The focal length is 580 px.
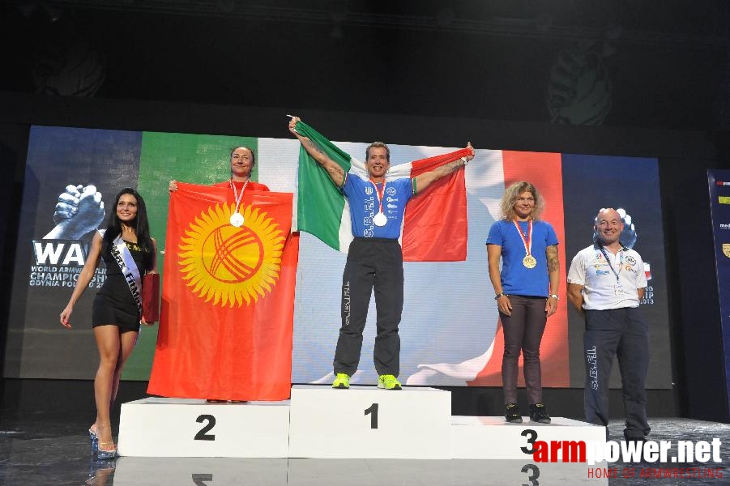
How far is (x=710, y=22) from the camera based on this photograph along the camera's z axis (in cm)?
570

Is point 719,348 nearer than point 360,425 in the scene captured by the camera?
No

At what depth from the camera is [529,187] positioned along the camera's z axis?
333cm

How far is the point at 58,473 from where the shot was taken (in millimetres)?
2525

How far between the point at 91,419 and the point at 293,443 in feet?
7.89

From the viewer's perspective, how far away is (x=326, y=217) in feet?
11.5

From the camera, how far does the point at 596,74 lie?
5.85 meters

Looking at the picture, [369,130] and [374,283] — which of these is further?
[369,130]

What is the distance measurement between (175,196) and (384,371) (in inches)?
59.6

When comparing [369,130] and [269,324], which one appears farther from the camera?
[369,130]

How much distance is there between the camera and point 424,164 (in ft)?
11.8

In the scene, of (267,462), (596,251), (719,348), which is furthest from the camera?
(719,348)

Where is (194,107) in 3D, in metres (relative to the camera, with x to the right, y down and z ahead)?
(-1.61, -1.28, 5.51)

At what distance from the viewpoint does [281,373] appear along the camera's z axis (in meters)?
3.12

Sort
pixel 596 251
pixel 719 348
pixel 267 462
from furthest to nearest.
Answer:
1. pixel 719 348
2. pixel 596 251
3. pixel 267 462

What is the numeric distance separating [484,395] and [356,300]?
2.60 meters

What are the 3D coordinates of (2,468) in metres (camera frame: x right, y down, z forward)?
(-1.61, 1.00, 2.59)

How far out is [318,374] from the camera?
5098 mm

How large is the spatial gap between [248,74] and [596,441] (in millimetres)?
4345

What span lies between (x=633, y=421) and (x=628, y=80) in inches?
152

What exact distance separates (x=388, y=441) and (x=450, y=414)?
335 mm

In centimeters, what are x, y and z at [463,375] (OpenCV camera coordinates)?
(88, 118, 520)

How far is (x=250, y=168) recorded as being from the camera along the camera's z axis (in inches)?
133
